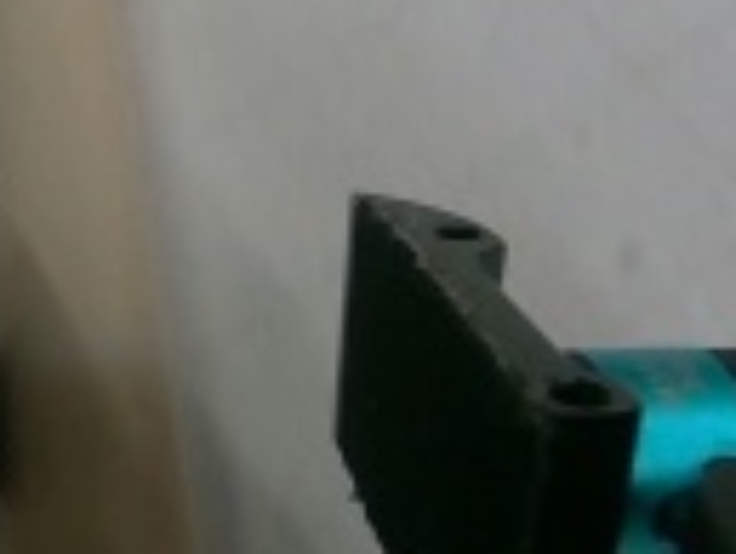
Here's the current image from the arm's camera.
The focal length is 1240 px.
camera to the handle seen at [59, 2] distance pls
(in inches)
The camera is 5.0 inches from the handle seen at [59, 2].
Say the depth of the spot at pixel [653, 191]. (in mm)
It's about 130 millimetres away.
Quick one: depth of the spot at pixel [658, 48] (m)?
The spot at pixel [658, 48] sits about 0.136 metres away.
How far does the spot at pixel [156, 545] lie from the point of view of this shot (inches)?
Depth: 3.8 inches.
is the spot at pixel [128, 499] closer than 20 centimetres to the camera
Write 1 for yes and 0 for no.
1
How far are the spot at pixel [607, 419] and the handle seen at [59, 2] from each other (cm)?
Roughly 7.8 centimetres.
